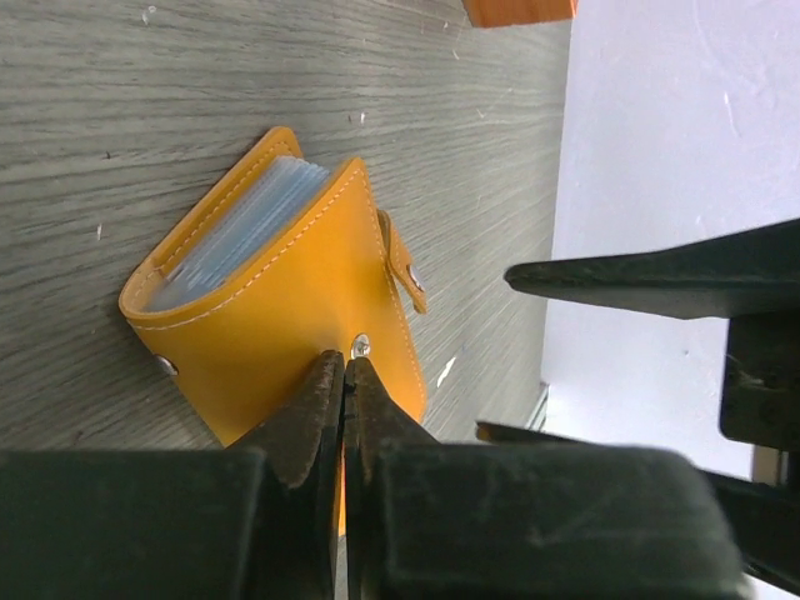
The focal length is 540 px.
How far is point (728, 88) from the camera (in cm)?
44.3
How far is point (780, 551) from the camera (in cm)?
11.1
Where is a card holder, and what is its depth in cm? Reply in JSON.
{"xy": [306, 300], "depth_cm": 13.2}
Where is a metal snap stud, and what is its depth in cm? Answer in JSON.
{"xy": [361, 344], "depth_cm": 15.7}
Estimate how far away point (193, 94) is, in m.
0.128
